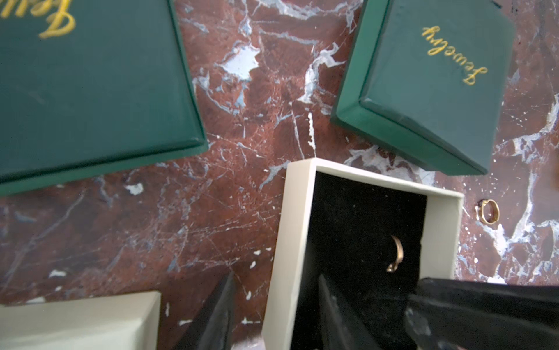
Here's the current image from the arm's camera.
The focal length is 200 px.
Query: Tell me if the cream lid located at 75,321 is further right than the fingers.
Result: No
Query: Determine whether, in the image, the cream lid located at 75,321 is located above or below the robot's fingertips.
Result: Below
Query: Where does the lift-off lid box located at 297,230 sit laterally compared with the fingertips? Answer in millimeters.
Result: 8mm right
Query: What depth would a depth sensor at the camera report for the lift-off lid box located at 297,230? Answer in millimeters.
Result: Approx. 79mm
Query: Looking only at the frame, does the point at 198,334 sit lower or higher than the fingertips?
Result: Lower
